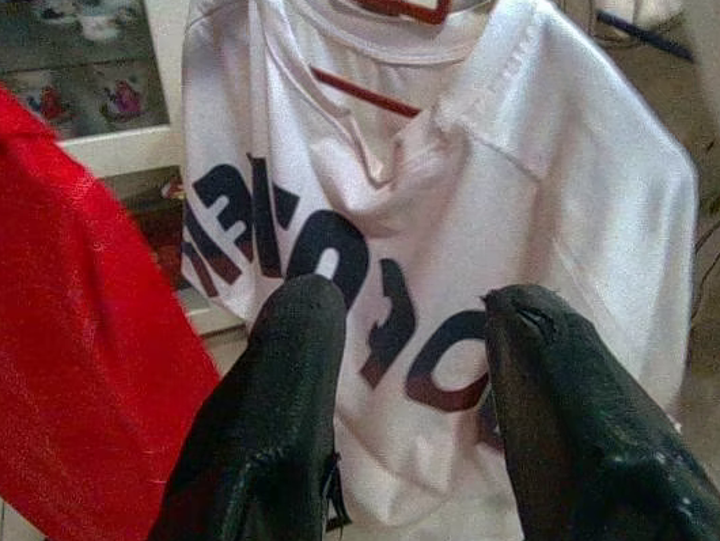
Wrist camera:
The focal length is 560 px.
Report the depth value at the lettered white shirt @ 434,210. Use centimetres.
32.8 cm.
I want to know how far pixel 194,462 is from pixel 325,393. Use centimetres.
1.9 cm.
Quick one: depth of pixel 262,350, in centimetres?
7.6 cm.
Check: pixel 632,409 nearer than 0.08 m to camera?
Yep.
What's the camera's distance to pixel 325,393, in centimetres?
7.6 cm.
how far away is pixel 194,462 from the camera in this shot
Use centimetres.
6.5 cm.
